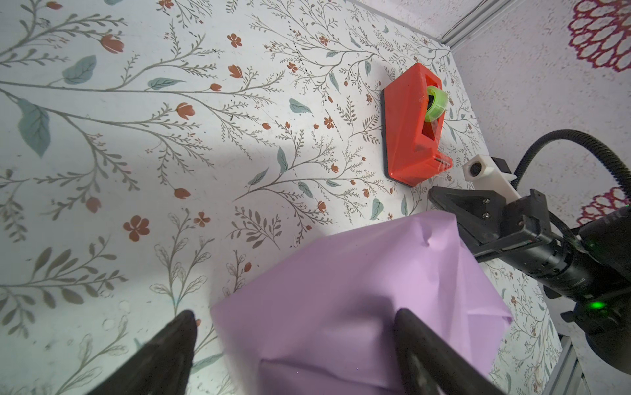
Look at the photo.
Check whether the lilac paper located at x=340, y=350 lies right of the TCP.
yes
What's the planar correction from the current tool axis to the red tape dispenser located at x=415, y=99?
right by 6.7in, up by 2.4in
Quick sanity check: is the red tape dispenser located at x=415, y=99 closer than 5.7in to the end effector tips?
no
